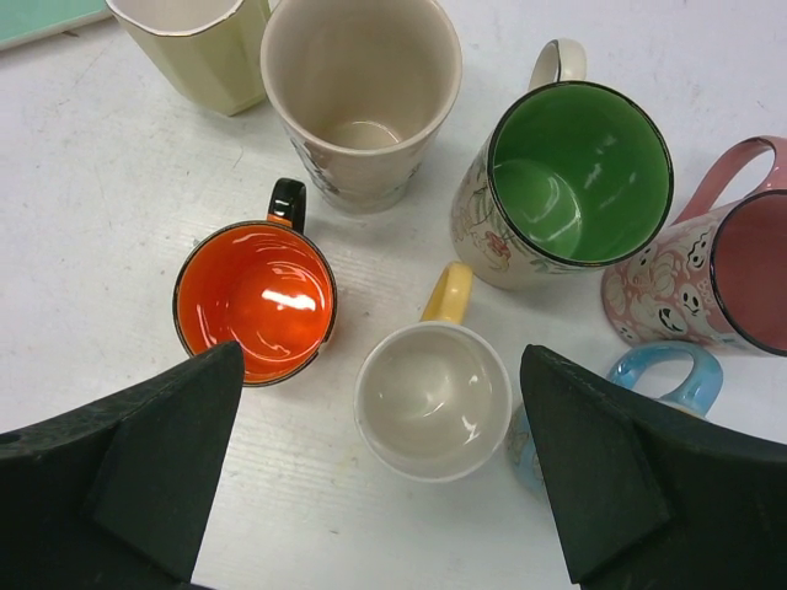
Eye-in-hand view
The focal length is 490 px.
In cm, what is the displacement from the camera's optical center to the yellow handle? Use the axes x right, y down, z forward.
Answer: (3.1, 0.2, 25.9)
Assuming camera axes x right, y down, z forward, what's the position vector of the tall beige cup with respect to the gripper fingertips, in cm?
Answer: (-1.6, -14.9, 15.5)
